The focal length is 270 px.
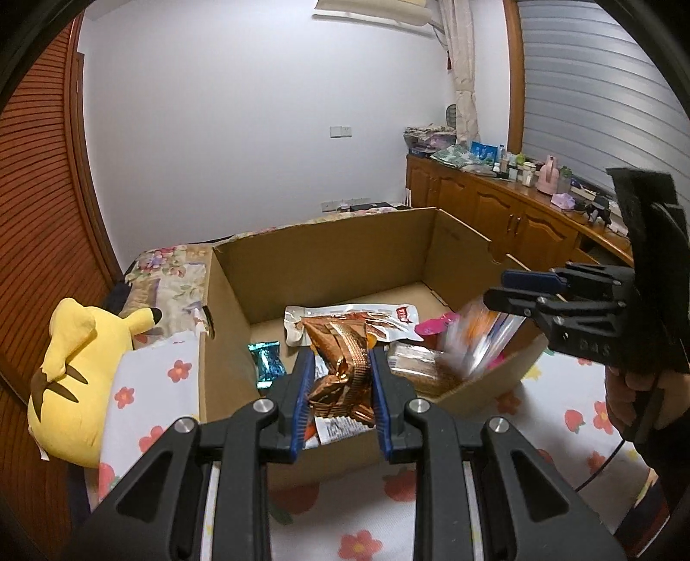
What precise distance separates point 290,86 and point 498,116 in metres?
1.499

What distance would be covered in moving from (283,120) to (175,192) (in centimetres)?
92.9

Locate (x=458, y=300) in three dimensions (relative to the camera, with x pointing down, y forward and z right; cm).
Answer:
(1.9, 33.5, 15.6)

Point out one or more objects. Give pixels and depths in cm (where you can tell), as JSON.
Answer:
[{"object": "white pouch", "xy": [358, 315]}, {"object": "open cardboard box", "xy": [345, 246], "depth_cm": 33.1}, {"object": "yellow plush toy", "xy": [73, 358]}, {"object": "teal packet", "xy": [268, 363], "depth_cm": 27.3}, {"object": "crumpled copper foil packet", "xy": [341, 367], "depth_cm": 10.8}, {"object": "wooden cabinet", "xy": [496, 212], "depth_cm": 131.8}]

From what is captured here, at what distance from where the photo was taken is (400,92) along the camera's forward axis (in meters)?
1.675

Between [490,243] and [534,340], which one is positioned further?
[490,243]

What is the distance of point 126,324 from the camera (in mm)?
485

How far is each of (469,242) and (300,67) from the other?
186.8 centimetres

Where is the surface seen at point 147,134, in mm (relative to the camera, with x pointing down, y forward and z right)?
(-1044, 1221, -1346)

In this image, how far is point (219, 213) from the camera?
5.847 feet

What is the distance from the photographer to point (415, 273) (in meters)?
0.399

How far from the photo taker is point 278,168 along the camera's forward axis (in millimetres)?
1761

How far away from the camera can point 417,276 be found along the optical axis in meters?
0.404

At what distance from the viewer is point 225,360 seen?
0.192 metres

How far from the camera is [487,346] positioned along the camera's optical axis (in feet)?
0.591

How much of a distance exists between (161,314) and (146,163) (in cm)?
145.8

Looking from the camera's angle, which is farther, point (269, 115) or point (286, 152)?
point (286, 152)

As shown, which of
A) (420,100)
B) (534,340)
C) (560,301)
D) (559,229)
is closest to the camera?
(560,301)
